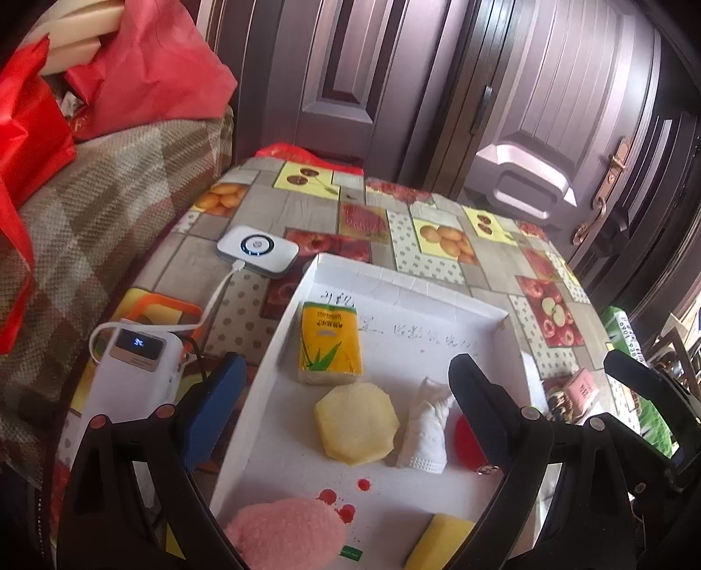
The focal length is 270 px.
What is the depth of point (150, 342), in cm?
17.4
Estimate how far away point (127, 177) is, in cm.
27.6
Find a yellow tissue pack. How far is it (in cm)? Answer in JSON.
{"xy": [330, 344], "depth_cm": 22.4}
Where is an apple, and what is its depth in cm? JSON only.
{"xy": [465, 439], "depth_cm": 18.4}
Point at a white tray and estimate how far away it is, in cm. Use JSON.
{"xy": [412, 285], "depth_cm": 30.0}
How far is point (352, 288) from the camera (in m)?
0.308
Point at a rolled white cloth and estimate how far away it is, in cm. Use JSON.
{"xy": [426, 428], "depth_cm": 18.4}
